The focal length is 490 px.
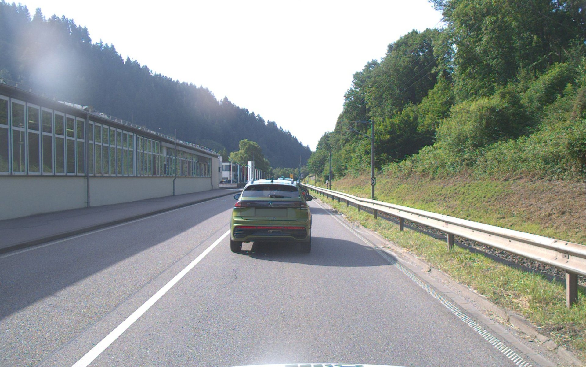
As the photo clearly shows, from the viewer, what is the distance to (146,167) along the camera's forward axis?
31913 mm

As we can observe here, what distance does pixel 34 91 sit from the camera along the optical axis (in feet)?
59.8

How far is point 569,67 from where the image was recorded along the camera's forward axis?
4685cm

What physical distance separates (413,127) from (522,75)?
72.0ft

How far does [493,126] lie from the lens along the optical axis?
4029cm

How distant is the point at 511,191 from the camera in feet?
87.4

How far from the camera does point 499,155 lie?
110ft

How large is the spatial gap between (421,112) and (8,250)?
7134 cm

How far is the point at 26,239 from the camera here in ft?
37.3

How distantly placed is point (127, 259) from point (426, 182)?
135ft

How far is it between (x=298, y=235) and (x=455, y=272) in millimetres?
3061

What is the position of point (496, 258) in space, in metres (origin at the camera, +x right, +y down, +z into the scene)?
(3.56, 1.33, 8.82)

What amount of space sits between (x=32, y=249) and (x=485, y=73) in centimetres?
5749

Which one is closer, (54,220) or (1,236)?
(1,236)

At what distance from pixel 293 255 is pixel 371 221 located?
6.92m

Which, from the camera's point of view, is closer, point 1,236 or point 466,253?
point 466,253

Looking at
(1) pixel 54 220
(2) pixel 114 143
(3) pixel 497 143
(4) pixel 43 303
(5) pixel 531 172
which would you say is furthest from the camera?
(3) pixel 497 143

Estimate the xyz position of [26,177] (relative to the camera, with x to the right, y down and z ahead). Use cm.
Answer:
(-928, -9, 1686)

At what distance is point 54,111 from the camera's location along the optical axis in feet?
62.3

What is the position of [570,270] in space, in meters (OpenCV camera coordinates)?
(2.98, 0.94, 5.40)

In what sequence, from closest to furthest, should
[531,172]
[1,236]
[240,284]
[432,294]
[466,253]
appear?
[432,294] < [240,284] < [466,253] < [1,236] < [531,172]

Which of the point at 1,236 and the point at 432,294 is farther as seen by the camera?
the point at 1,236

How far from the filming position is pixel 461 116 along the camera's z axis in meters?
42.6
